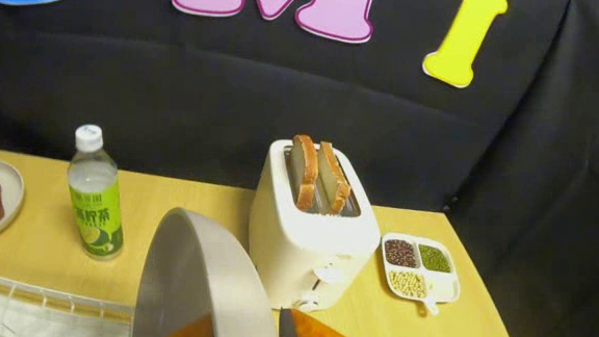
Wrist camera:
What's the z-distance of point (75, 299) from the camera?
25.9cm.
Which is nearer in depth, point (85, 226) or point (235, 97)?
Point (85, 226).
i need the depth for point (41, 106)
44.9cm.
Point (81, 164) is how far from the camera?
28.7cm.
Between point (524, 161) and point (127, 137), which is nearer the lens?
Point (127, 137).
